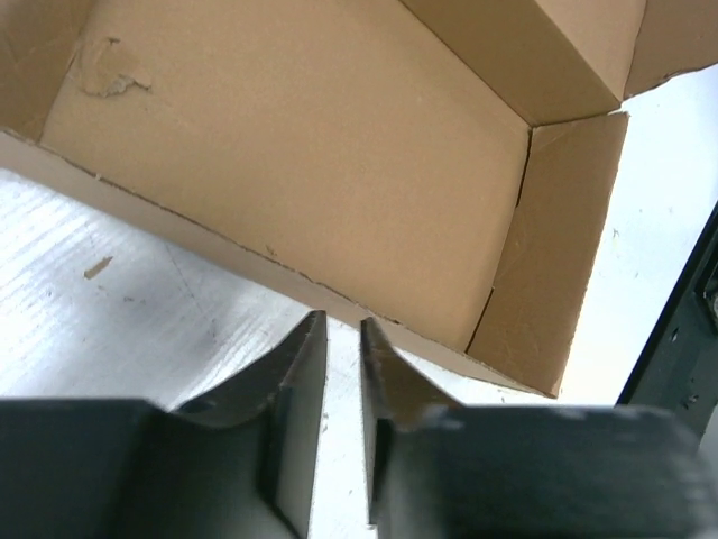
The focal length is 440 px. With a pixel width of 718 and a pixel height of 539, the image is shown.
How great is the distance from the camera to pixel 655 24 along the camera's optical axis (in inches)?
10.15

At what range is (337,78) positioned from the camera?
23.0 centimetres

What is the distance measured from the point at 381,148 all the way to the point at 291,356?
0.558 feet

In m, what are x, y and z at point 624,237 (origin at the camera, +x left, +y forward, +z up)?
(-0.228, 0.373, 0.032)

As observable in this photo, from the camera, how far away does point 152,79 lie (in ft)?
0.609

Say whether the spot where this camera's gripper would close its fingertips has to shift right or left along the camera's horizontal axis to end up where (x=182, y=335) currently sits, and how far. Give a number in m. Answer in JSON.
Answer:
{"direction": "left", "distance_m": 0.072}

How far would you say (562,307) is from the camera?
239mm

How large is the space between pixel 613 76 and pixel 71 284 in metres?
0.297

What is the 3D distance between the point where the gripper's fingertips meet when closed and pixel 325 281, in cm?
8.1

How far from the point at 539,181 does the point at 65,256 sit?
268 mm

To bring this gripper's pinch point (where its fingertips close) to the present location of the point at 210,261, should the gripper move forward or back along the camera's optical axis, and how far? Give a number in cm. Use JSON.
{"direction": "forward", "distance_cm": 4.6}

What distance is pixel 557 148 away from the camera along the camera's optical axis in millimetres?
289

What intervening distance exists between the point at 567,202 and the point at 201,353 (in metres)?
0.222

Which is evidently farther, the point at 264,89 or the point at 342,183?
the point at 342,183

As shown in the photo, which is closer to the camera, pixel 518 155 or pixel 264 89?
pixel 264 89

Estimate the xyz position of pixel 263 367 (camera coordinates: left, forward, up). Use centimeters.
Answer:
(2.0, 9.6, -2.0)

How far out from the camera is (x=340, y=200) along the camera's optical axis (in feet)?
0.761

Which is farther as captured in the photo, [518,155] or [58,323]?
[518,155]

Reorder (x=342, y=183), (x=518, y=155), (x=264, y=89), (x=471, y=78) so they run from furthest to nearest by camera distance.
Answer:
(x=518, y=155) > (x=471, y=78) > (x=342, y=183) > (x=264, y=89)

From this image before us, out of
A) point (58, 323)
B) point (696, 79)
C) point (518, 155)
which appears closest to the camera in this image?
point (58, 323)

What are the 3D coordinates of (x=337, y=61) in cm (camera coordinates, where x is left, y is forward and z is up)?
(1.0, 23.1, 11.2)

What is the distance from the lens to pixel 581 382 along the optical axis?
34.3cm

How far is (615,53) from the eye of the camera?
9.93 inches

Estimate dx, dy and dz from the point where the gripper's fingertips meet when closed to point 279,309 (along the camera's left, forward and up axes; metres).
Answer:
(0.032, 0.066, 0.000)

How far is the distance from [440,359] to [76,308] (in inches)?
6.79

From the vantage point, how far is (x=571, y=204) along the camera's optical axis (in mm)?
262

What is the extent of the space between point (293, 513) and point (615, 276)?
36.5cm
